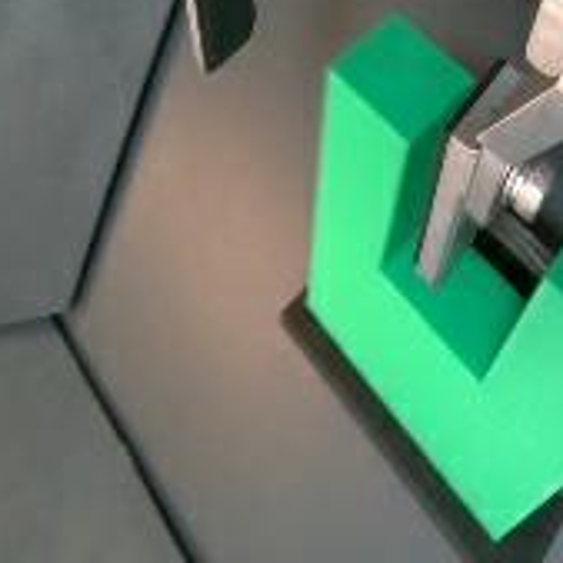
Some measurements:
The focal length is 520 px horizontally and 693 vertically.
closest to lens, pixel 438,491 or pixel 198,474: pixel 438,491
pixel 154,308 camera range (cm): 32.4
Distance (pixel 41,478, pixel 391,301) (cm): 26.4
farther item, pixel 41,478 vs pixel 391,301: pixel 41,478
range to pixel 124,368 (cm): 34.4
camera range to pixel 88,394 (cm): 35.5
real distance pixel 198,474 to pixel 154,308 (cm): 8.0
